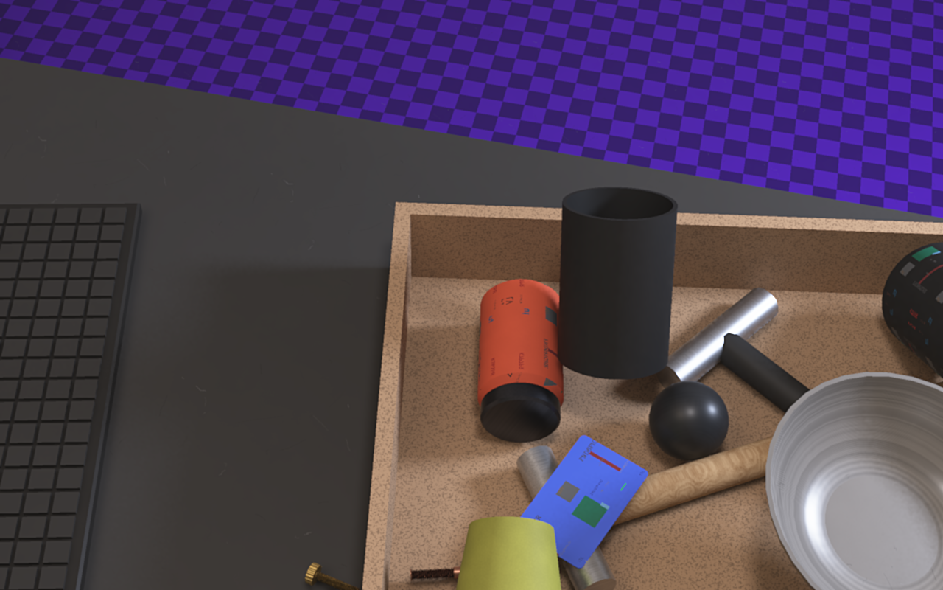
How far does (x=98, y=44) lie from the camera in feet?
7.451

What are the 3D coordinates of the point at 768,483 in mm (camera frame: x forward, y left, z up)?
(867, -182, -115)

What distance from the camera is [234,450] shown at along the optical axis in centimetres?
100.9

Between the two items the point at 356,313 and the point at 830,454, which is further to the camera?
the point at 356,313

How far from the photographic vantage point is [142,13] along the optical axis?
7.622 feet

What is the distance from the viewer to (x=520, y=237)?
107.5cm

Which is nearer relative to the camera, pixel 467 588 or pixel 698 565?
pixel 467 588

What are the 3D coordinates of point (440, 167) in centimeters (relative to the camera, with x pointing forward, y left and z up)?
(119.6, 2.6, 10.8)

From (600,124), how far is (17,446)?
4.436 ft

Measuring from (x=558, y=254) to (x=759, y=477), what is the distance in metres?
0.230

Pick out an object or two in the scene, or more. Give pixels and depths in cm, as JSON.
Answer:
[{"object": "bolt", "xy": [325, 579], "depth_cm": 93.5}, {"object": "jar", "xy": [519, 361], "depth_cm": 98.6}]

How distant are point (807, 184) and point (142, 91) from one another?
3.835ft

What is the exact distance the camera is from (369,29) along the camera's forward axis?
7.582ft

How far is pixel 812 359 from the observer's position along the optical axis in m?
1.071

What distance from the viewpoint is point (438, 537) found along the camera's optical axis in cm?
96.5

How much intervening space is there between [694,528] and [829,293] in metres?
0.249

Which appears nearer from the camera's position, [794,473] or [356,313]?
[794,473]

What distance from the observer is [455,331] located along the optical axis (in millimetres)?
1080
